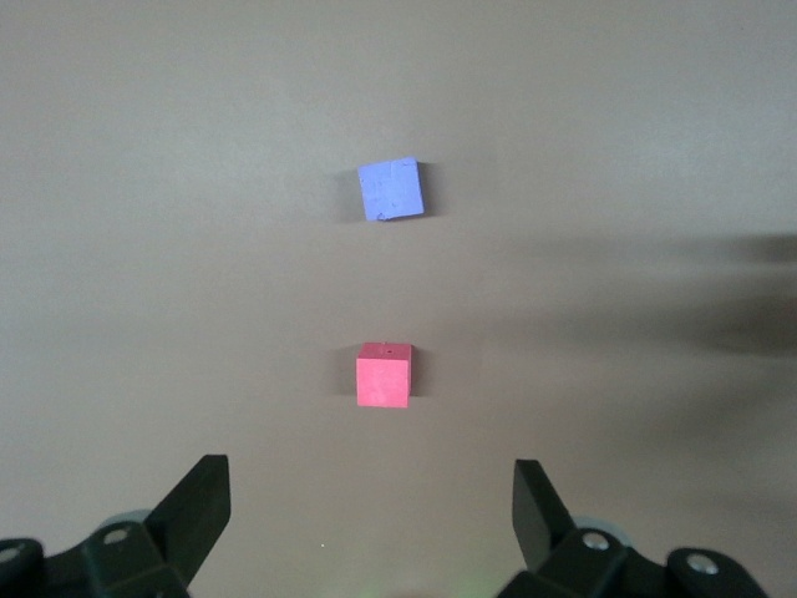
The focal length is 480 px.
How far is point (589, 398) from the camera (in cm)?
60.5
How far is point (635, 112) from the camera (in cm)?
53.2
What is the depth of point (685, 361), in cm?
58.7
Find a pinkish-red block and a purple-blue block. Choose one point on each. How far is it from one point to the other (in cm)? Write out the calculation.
Pinkish-red block: pixel (382, 361), depth ≈ 55.5 cm
Purple-blue block: pixel (391, 183), depth ≈ 50.9 cm
Difference in the image plane ≈ 19.3 cm
Depth difference = 55.5 - 50.9 = 4.6 cm
Distance = sqrt(difference in the image plane^2 + depth difference^2) = sqrt(19.3^2 + 4.6^2) = 19.8 cm
